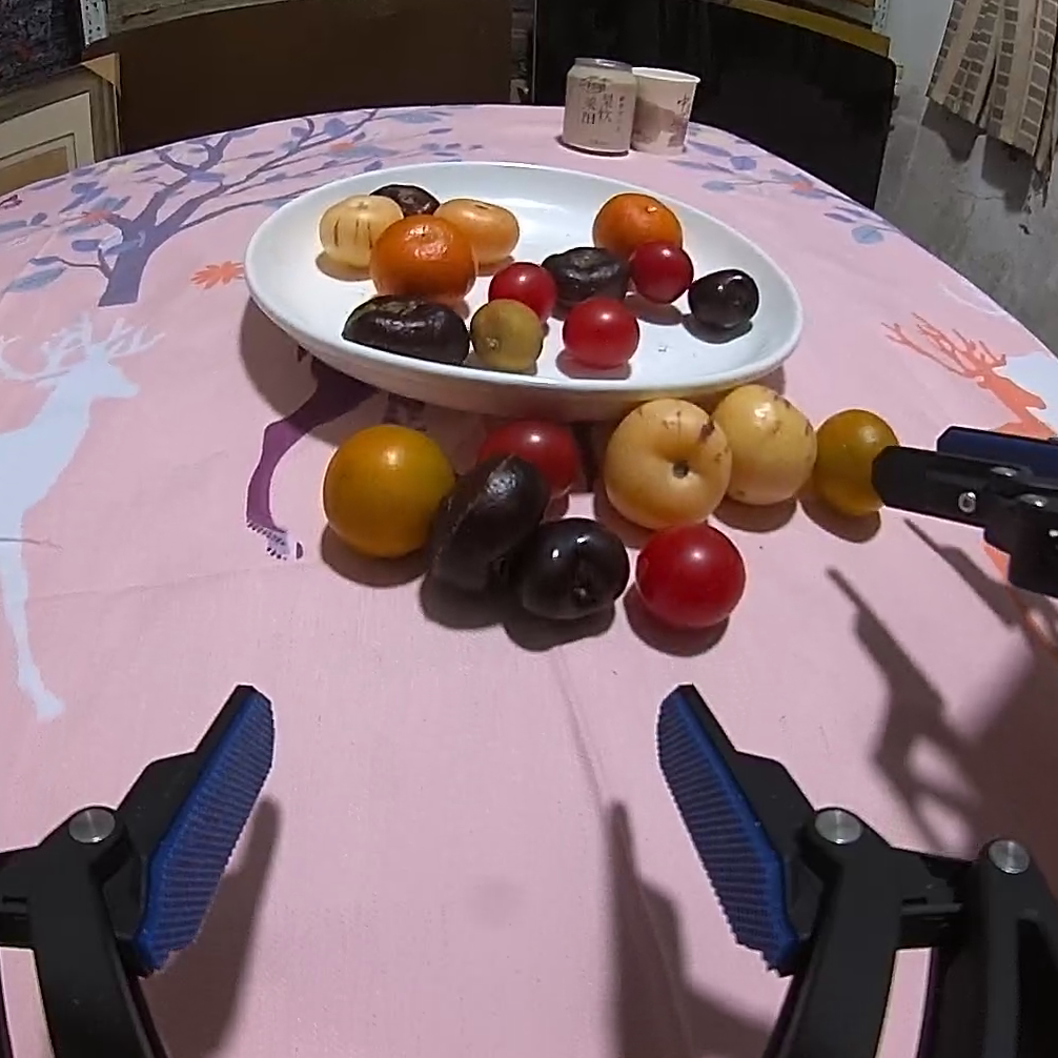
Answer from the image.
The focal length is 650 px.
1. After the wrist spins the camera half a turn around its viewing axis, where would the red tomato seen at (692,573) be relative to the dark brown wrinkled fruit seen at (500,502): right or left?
left
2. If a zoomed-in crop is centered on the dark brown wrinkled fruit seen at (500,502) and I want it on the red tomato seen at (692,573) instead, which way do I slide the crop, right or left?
right
